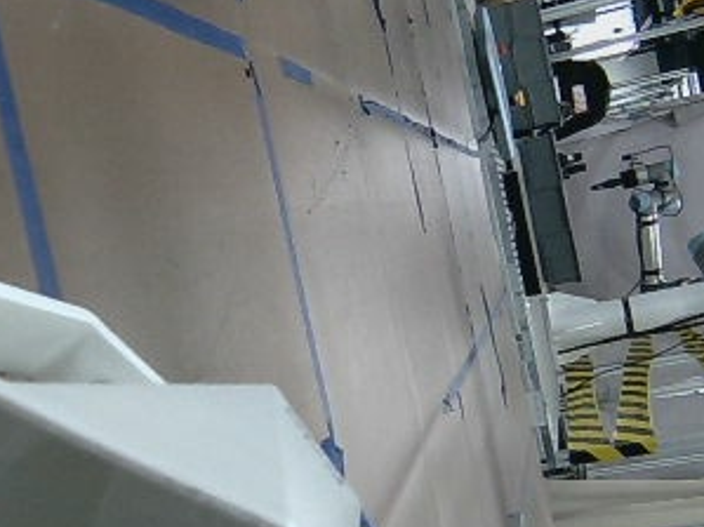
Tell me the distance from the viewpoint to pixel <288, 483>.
approx. 15.6 cm

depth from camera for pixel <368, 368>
approx. 60.6 cm

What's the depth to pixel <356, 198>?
approx. 66.9 cm

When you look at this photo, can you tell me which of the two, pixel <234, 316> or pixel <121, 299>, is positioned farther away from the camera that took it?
pixel <234, 316>

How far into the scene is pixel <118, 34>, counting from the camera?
approx. 33.0 cm

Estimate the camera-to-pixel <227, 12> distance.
approx. 46.0 cm

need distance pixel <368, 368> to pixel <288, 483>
approx. 45.2 cm

